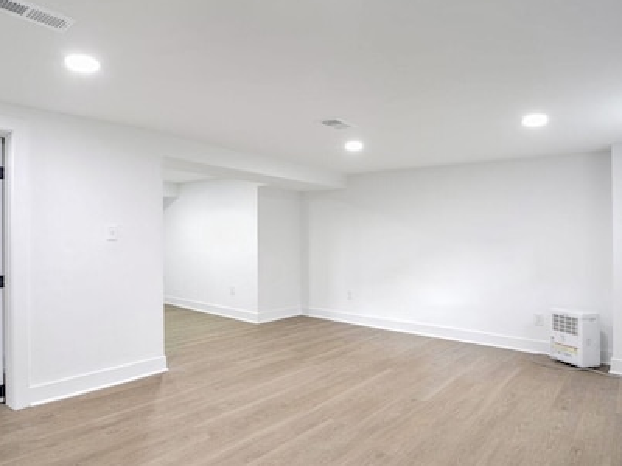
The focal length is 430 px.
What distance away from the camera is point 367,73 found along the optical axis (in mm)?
2630

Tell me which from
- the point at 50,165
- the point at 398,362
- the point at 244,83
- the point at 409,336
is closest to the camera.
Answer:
the point at 244,83

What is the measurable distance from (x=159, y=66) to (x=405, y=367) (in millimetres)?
3643

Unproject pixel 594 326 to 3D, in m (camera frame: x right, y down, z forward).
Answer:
(2.94, 0.98, 4.66)

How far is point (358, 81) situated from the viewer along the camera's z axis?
9.06ft

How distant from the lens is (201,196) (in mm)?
7590

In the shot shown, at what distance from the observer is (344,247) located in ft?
22.6

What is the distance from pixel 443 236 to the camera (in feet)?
19.3

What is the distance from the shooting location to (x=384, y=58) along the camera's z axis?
94.9 inches

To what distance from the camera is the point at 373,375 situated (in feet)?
13.9

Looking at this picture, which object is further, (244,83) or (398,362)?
(398,362)

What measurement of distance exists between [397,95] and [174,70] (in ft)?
4.93

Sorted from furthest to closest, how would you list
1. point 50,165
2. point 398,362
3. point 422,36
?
point 398,362 > point 50,165 > point 422,36

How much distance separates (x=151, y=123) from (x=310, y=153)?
1.91 metres

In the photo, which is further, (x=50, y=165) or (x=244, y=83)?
(x=50, y=165)

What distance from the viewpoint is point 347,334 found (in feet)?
19.6

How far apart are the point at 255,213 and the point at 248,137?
2.53m

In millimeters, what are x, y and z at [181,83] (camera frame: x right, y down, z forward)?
(-852, -977, 2747)

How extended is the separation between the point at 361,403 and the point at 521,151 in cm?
328

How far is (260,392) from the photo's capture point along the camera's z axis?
3688 mm

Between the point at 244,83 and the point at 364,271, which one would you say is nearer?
the point at 244,83

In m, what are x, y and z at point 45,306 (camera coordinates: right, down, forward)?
(-2.13, 0.59, 3.30)

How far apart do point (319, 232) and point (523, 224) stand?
3.04 metres
